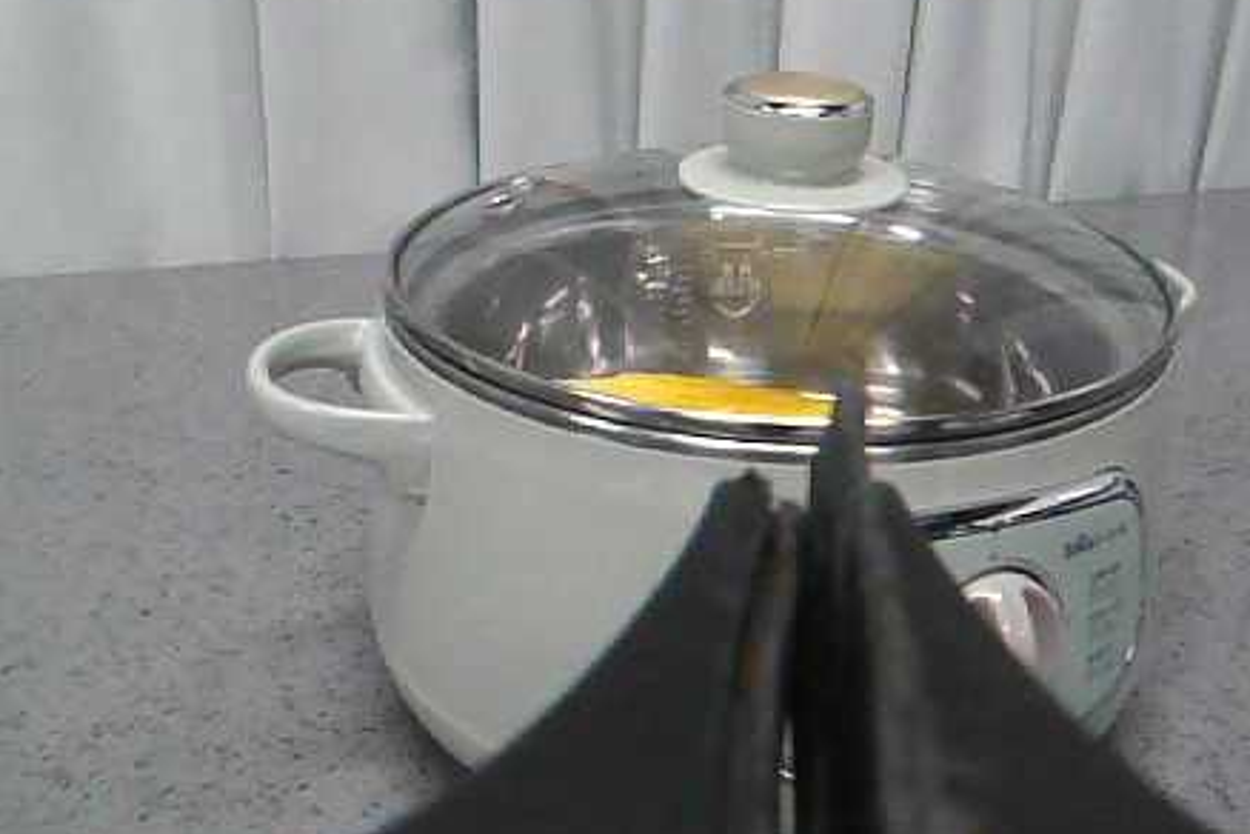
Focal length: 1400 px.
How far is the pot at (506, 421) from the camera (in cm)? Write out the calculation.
Actual size ~ 23.0 cm
Edges: (289, 435), (1161, 387)
Size in the image = sqrt((1161 - 289)**2 + (435 - 387)**2) = 873 px
Distance from the camera = focal length * actual size / size in the image = 1400 * 23.0 / 873 = 36.9 cm
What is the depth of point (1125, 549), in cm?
36.9
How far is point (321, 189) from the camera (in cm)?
81.3
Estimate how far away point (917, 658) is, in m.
0.089
